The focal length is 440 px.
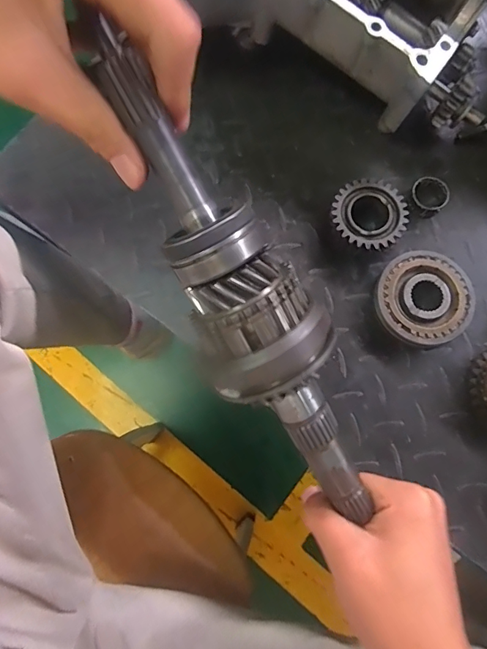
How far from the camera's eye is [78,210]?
1.319ft

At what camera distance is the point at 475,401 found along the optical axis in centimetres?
34.5

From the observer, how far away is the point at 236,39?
444 millimetres

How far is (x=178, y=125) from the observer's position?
0.190 m

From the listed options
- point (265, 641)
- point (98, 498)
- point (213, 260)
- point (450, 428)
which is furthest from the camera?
point (98, 498)

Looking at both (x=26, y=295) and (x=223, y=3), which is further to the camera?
(x=26, y=295)

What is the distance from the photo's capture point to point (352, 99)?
0.417 meters

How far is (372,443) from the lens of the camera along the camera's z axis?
355mm

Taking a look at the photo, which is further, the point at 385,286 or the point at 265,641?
the point at 265,641

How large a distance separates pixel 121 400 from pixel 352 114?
83.5cm

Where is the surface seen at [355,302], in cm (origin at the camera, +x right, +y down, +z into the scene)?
(9.9, -2.0, 37.9)

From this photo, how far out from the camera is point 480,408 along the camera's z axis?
0.342 m

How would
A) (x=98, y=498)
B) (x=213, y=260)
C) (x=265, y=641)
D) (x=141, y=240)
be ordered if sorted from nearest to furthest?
(x=213, y=260) → (x=141, y=240) → (x=265, y=641) → (x=98, y=498)

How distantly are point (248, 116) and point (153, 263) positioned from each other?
176mm

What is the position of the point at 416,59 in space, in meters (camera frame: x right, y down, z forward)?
(0.131, -0.201, 0.310)

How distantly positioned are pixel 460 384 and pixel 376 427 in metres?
0.080

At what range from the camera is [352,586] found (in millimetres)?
243

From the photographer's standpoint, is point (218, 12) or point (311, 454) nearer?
point (311, 454)

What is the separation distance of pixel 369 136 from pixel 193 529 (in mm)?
525

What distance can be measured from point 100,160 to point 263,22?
19.7cm

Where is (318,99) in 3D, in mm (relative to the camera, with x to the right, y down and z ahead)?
(75, -226, 419)

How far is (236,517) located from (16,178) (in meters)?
0.820

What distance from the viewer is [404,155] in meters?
0.402
